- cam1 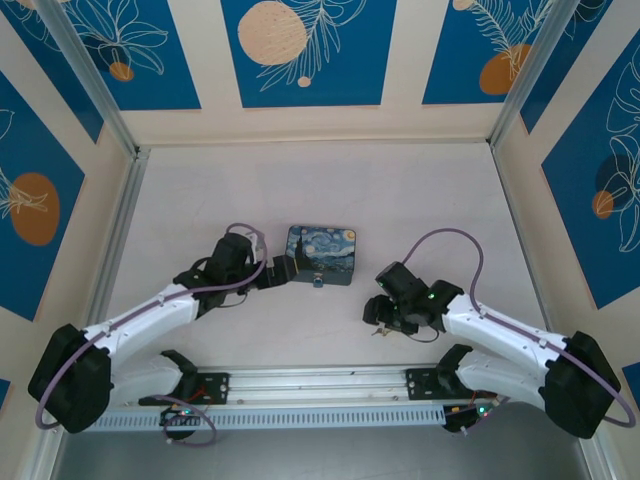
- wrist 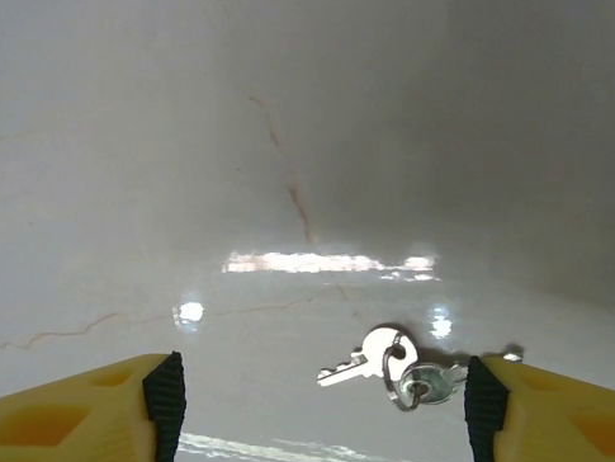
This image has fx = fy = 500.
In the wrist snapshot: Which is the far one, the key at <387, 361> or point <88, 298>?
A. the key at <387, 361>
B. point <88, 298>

B. point <88, 298>

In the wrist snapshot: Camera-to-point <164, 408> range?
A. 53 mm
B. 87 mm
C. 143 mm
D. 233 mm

B. 87 mm

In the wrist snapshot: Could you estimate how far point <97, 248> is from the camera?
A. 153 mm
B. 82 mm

A. 153 mm

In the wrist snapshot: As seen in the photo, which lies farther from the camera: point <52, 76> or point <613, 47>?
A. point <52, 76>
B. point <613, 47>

A. point <52, 76>

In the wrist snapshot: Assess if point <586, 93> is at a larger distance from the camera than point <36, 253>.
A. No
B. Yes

A. No

